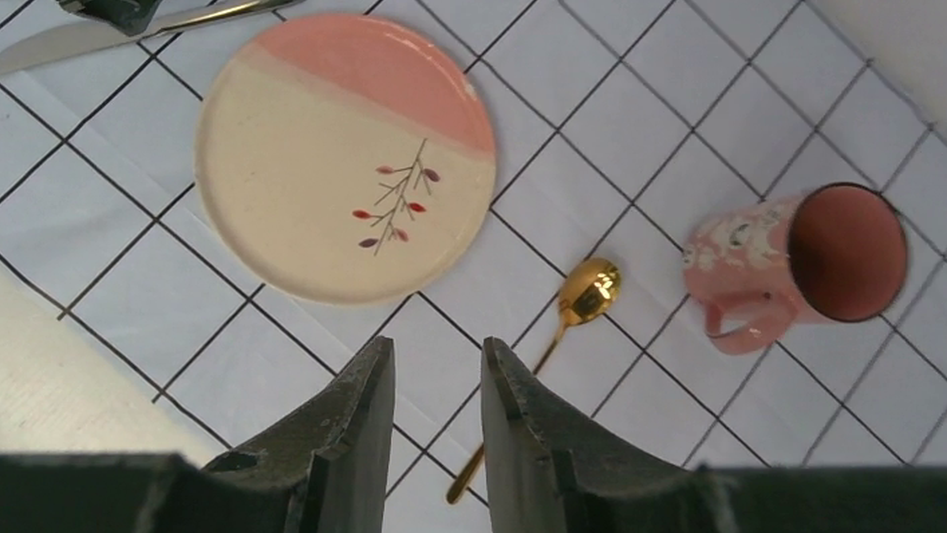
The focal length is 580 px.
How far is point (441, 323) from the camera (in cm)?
42.2
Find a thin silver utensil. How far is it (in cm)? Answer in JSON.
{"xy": [78, 39], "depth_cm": 39.2}
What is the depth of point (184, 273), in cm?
39.4
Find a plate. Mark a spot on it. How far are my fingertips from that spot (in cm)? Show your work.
Where the fingertips would meet: pixel (437, 347), depth ~ 14.9 cm
Plate: pixel (346, 137), depth ~ 41.3 cm
Forward = object depth - fingertip depth = 41.3 - 14.9 = 26.4 cm
Right of the fingertips ~ -6.8 cm
Down from the fingertips ~ -12.0 cm
Distance = sqrt(forward**2 + right**2 + down**2) = sqrt(26.4**2 + (-6.8)**2 + (-12.0)**2) = 29.8 cm
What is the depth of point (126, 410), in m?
0.382
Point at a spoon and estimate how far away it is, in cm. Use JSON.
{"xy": [591, 288], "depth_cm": 42.0}
